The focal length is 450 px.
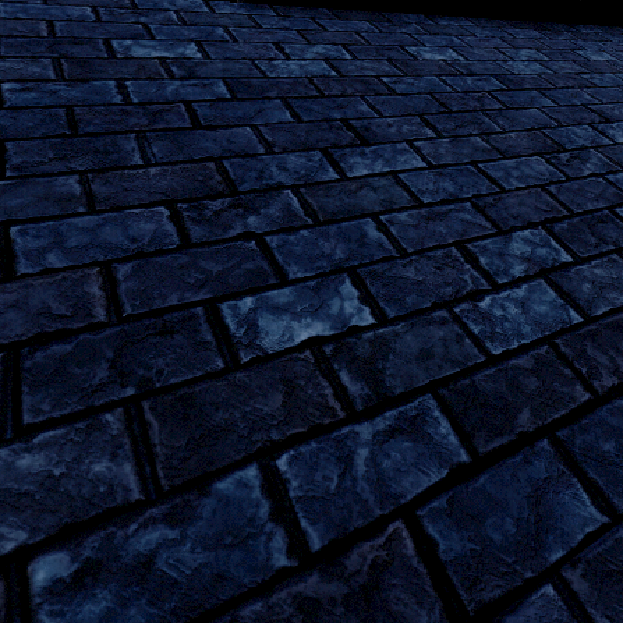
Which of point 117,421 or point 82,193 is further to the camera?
point 82,193

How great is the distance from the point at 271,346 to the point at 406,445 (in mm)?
345

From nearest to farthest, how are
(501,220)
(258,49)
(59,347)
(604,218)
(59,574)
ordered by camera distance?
(59,574), (59,347), (501,220), (604,218), (258,49)

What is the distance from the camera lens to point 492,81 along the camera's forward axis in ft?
7.39

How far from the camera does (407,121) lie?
1781 millimetres

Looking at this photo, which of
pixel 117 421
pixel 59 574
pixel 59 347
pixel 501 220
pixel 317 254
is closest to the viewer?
pixel 59 574

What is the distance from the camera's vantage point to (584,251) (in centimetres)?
138

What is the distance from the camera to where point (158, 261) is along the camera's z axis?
3.59ft

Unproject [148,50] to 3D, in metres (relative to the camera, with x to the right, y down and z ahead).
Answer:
(-0.68, -1.09, 1.82)

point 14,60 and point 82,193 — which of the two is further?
point 14,60

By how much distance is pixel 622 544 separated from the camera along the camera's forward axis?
0.82 meters

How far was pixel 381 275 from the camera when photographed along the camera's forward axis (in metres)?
1.17

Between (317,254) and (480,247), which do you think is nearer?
(317,254)

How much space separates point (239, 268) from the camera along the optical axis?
112 cm

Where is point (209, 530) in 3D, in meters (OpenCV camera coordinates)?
(-0.16, 0.34, 0.75)

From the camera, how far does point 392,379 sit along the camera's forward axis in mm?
973

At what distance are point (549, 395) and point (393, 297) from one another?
16.7 inches

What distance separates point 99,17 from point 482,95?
1.83 metres

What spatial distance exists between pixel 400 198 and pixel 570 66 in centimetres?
224

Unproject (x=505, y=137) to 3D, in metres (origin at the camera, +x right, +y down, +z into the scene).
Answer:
(0.85, -0.76, 1.84)

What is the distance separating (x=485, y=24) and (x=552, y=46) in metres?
0.50

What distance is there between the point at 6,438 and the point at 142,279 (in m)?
0.40

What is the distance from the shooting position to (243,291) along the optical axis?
42.1 inches
